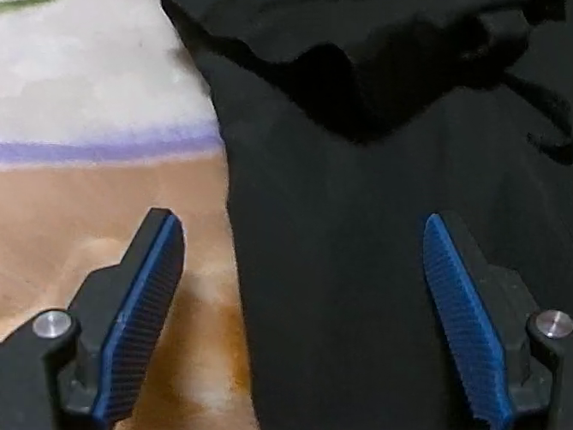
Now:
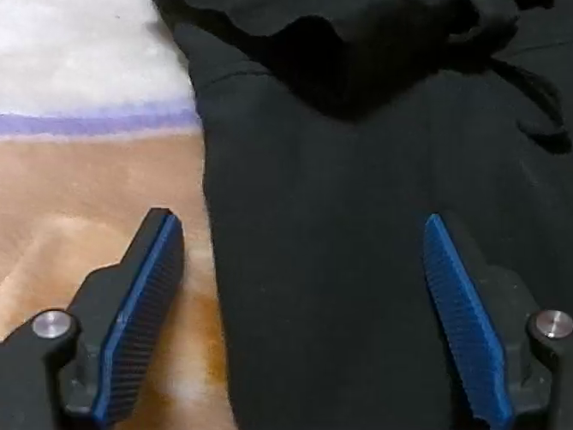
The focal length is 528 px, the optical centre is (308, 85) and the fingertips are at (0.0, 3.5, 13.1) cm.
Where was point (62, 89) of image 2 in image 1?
[91, 117]
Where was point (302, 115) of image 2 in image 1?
[320, 137]
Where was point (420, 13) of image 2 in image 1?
[431, 33]
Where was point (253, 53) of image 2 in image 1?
[272, 79]
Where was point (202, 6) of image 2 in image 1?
[222, 34]
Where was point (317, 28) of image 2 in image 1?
[331, 55]
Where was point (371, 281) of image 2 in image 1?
[387, 292]
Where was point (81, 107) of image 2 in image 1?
[110, 134]
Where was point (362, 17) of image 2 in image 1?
[373, 40]
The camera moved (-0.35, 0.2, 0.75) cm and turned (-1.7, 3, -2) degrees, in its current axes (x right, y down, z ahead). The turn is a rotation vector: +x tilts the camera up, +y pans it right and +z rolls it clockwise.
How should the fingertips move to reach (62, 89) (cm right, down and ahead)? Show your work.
Match in image 1: (91, 117)
Lens distortion: too large to triangulate
Depth ≈ 16.1 cm
Right of the camera ≈ -8.1 cm
Down from the camera ≈ 0.1 cm
Offset = (right, down, depth) − fingertips = (-8.1, 0.1, 16.1) − (0.0, 3.5, 13.1) = (-8.1, -3.4, 3.0) cm
Between the fingers? no
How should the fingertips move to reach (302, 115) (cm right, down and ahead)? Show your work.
Match in image 1: (320, 137)
Lens distortion: small
Without the rotation = (320, 137) rotated by (1.7, -3, 2) degrees = (291, 121)
Parallax in x = 291 − 302 = -11 px
Pixels from centre = 291 − 308 = -17 px
Depth = (focal length × move right − pixels from centre × move ahead) ÷ parallax = (528 × (-0.35) − (-17) × 0.75) ÷ (-11) = (-184.8 − (-12.75)) ÷ (-11) = -172.05 ÷ (-11) = 15.6 cm
Right of the camera = (x − centre x) × depth ÷ focal length = (302 − 308) × 15.6 ÷ 528 = -0.2 cm
Down from the camera = (y − centre y) × depth ÷ focal length = (115 − 85) × 15.6 ÷ 528 = 0.9 cm
Offset = (right, down, depth) − fingertips = (-0.2, 0.9, 15.6) − (0.0, 3.5, 13.1) = (-0.2, -2.6, 2.5) cm
Between the fingers? no
